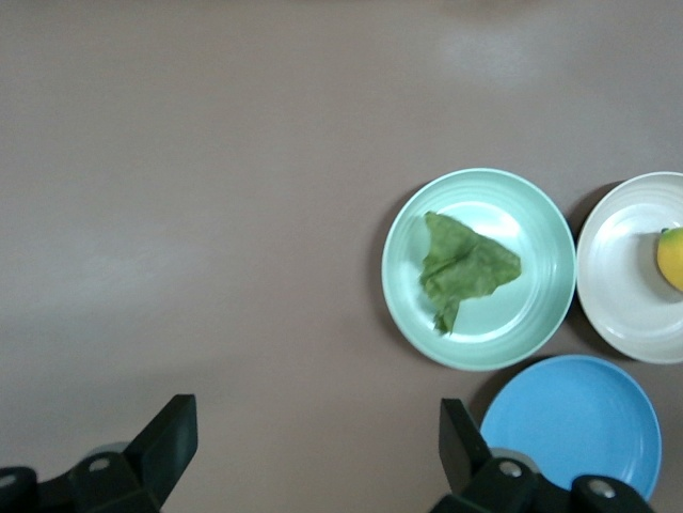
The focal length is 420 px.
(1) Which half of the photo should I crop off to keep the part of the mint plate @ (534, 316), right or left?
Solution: left
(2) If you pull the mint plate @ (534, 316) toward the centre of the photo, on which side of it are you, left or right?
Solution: left
